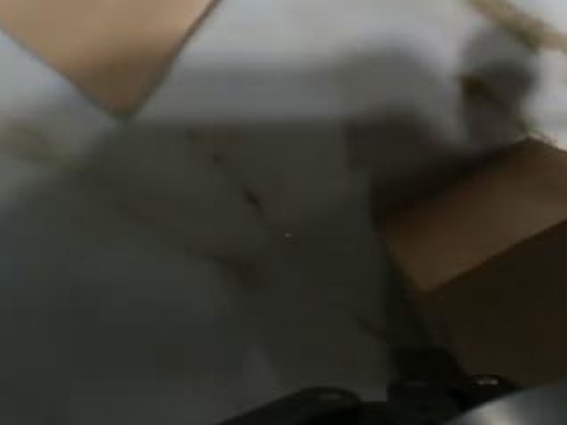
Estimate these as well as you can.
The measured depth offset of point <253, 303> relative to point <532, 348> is 2.1 inches.
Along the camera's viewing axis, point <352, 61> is 9.6 inches out.
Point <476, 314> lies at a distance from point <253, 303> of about 3.2 inches.
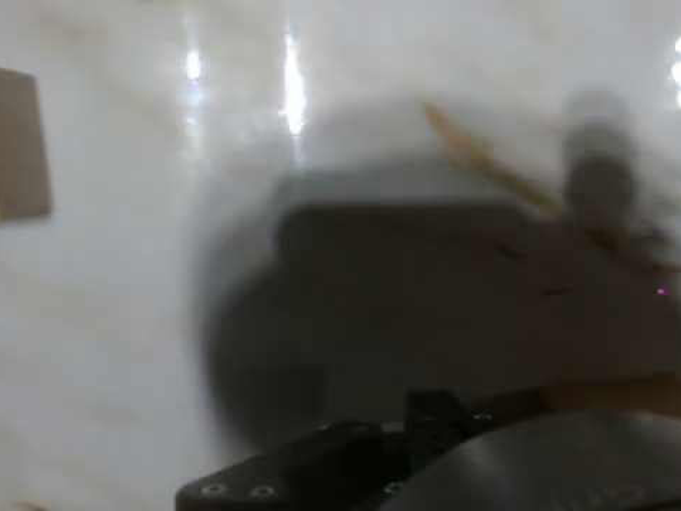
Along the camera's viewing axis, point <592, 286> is 10.3 inches out.
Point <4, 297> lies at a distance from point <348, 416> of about 5.7 inches.
